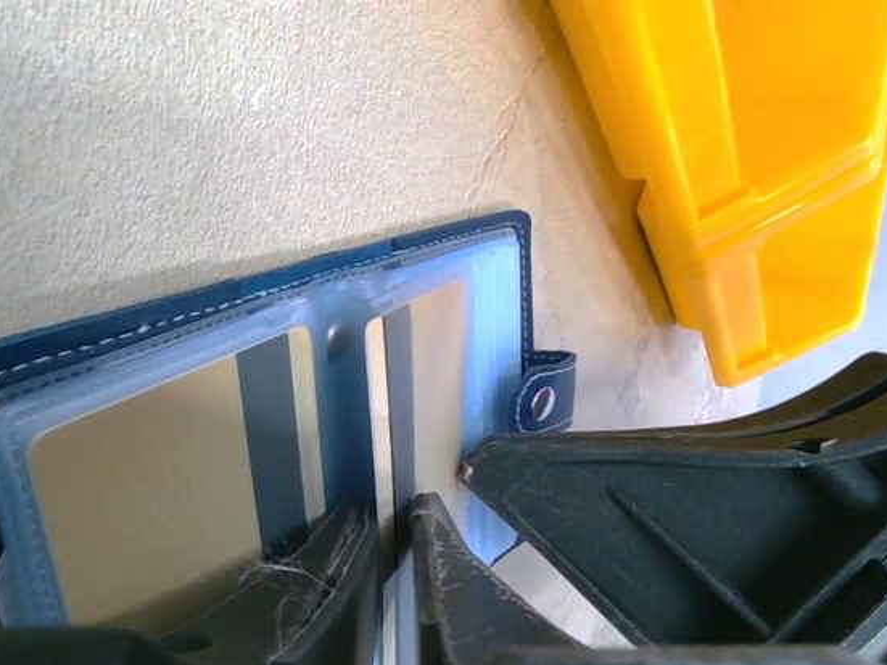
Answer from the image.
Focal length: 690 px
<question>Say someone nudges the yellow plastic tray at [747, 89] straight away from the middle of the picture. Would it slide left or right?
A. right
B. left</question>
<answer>A</answer>
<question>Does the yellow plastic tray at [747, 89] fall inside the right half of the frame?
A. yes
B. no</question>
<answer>A</answer>
